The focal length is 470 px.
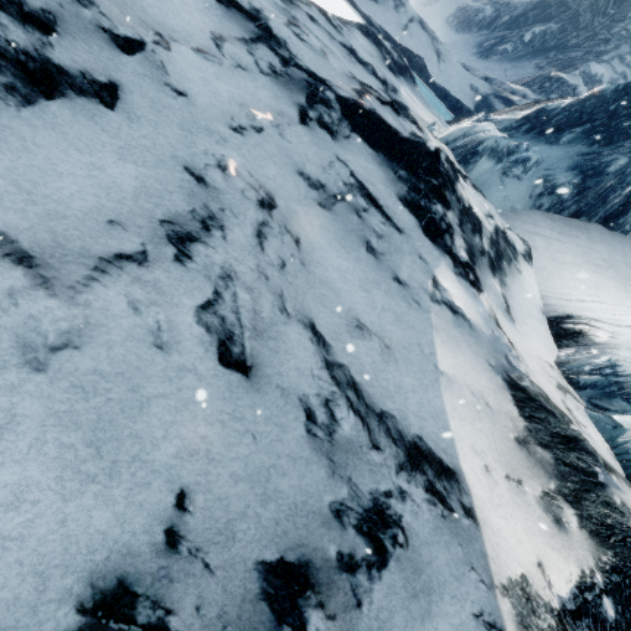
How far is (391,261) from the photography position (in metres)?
9.34

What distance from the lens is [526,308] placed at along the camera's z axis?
1489 cm

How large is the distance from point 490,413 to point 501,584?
337 cm

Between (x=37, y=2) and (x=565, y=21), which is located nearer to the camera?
(x=37, y=2)

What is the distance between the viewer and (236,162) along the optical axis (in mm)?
7277

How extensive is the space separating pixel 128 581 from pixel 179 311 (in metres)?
2.38

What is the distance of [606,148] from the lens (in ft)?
71.8

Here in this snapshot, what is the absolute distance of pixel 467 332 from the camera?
9.62 m

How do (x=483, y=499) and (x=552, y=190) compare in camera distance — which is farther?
(x=552, y=190)

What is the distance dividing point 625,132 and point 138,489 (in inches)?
1000

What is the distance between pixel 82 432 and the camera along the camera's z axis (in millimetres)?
3275

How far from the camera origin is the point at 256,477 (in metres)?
4.02

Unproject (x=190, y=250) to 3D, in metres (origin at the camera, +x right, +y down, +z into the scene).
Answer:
(-1.45, -0.74, 5.22)

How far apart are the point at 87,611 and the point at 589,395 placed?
1322 cm

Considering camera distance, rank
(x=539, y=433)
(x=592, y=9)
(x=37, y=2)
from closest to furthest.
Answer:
1. (x=37, y=2)
2. (x=539, y=433)
3. (x=592, y=9)

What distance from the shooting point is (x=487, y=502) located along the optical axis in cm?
637

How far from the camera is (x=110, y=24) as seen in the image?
6570mm

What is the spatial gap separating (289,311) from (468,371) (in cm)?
427

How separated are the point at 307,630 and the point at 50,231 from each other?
3945 millimetres

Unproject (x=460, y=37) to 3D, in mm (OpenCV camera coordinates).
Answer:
(17354, -34223, 60241)

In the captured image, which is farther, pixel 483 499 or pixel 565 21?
pixel 565 21

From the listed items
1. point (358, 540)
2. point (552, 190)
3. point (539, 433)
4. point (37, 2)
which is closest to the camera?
point (358, 540)

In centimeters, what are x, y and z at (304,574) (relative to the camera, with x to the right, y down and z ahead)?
(-11, 203, 369)
